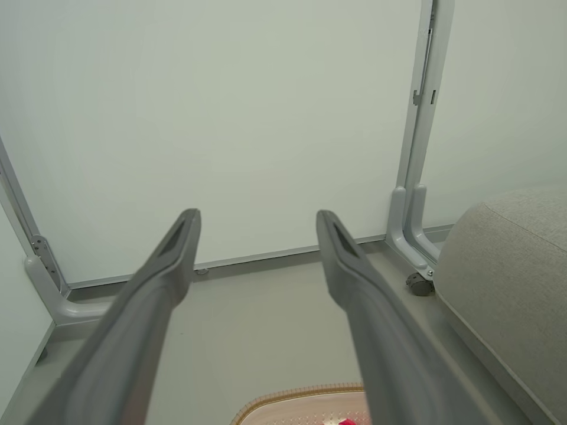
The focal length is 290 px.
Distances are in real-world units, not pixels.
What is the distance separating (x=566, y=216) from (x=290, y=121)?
0.522 meters

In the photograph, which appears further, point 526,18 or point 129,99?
point 526,18

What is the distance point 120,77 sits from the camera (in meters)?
0.544

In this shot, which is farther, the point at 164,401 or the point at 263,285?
the point at 263,285

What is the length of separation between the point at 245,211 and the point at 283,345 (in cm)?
33.5

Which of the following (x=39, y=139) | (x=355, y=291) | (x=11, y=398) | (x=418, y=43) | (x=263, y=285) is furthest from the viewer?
(x=263, y=285)

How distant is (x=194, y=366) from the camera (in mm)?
619

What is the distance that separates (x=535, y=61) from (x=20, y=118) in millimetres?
1251

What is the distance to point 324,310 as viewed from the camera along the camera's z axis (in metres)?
0.760

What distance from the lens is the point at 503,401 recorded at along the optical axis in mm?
565

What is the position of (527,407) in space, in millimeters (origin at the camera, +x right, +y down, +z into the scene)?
(390, 312, 487)

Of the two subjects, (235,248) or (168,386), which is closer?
(168,386)

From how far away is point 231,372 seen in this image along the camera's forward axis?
610 millimetres

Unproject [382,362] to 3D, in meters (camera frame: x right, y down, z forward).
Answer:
(0.021, 0.032, 0.066)

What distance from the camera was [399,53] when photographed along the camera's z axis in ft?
2.270

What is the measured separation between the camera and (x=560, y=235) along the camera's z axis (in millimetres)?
458

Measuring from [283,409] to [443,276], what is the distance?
42.3 centimetres

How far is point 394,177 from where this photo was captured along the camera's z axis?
0.845m

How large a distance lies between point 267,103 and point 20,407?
831 millimetres

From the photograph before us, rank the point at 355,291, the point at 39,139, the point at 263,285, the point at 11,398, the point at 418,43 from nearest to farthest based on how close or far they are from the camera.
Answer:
the point at 355,291 → the point at 11,398 → the point at 39,139 → the point at 418,43 → the point at 263,285

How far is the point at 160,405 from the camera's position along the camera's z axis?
0.541m

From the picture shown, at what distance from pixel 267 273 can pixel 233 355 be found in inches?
11.08

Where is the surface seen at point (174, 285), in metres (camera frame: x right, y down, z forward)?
(-0.030, 0.020, 0.078)
